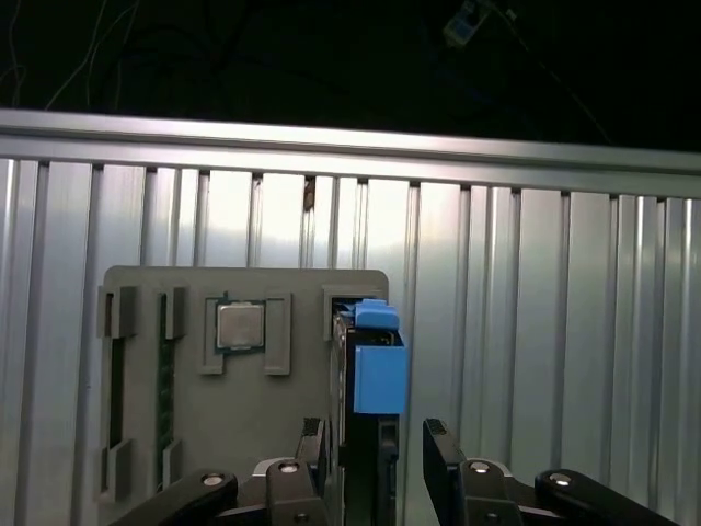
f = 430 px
Which of these is closer to the viewer: the spot at pixel (468, 110) or the disk at (380, 373)?
A) the disk at (380, 373)
B) the spot at pixel (468, 110)
Answer:
A
Find the distance between the grey tray at (242, 427) and the camera.
A) 44.5 cm
B) 15.7 cm
C) 22.2 cm
D) 31.4 cm
Answer:
D
Depth to the spot at pixel (294, 88), please.
A) 54.1 cm
B) 513.0 cm
C) 242.4 cm
D) 114.5 cm
Answer:
D
Is the camera more than 170 cm away from the spot at pixel (296, 75)?
A) Yes
B) No
Answer:
B
How far is the spot at pixel (200, 144) from where the picture was taken?
A) 17.6 cm
B) 32.8 cm
C) 9.5 cm
Answer:
B
How much farther from the camera is the spot at pixel (325, 77) than the spot at pixel (624, 347)?
A) 258.6 cm
B) 144.8 cm
C) 45.4 cm
D) 81.1 cm
Answer:
D
